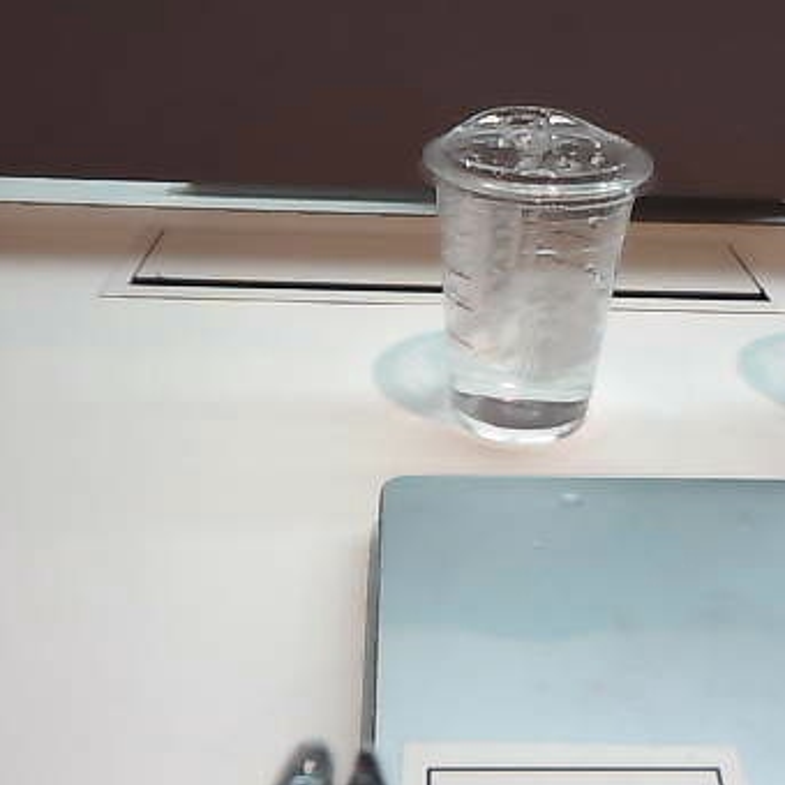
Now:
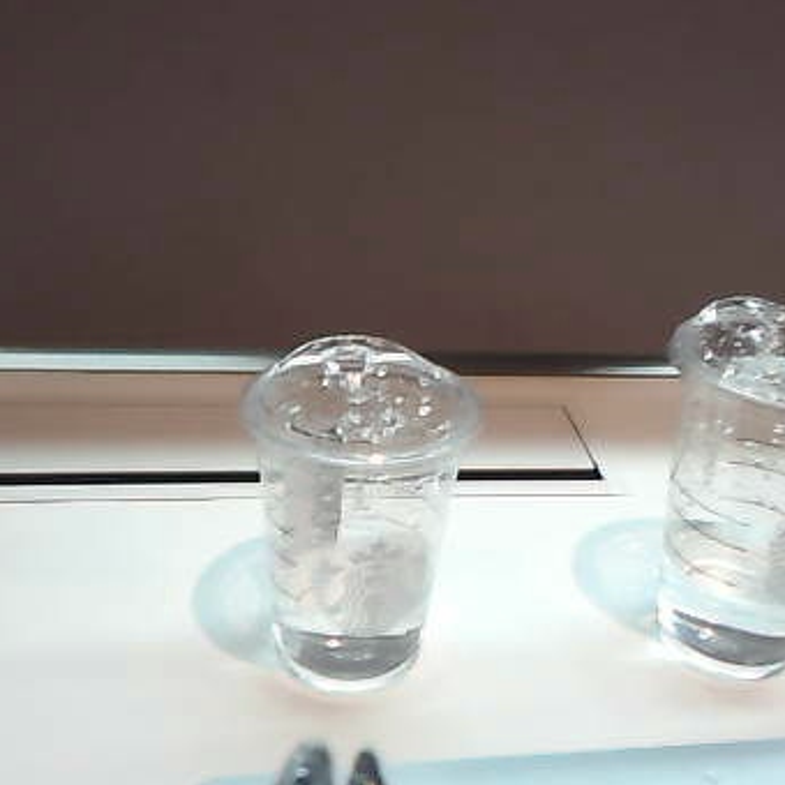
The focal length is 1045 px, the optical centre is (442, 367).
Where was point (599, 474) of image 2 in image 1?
[765, 296]
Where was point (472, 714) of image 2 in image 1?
[637, 463]
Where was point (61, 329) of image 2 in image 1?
[249, 167]
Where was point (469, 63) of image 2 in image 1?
out of view
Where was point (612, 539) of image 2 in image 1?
[779, 345]
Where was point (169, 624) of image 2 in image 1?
[353, 387]
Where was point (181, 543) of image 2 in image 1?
[361, 332]
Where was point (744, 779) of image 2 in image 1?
out of view
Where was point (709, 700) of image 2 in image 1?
out of view
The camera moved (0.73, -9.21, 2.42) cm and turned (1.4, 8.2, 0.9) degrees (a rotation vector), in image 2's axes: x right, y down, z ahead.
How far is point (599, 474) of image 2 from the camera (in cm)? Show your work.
In image 1: (765, 296)
Lens distortion: small
Without the rotation = (765, 296) rotated by (-1.4, -8.2, -0.9) degrees = (606, 320)
Shift in y = 320 − 474 = -154 px
Pixels from centre = 320 − 367 = -47 px
Depth = (focal length × move down − pixels from centre × move ahead) / shift = (1045 × (-9.21) − (-47) × 2.42) / (-154) = (-9624.45 − (-113.74)) / (-154) = -9510.71 / (-154) = 61.8 cm
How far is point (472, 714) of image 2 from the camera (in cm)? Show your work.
In image 1: (637, 463)
Lens distortion: small
Without the rotation = (637, 463) rotated by (-1.4, -8.2, -0.9) degrees = (487, 485)
Shift in y = 485 − 714 = -229 px
Pixels from centre = 485 − 367 = 118 px
Depth = (focal length × move down − pixels from centre × move ahead) / shift = (1045 × (-9.21) − 118 × 2.42) / (-229) = (-9624.45 − 285.56) / (-229) = -9910.01 / (-229) = 43.3 cm
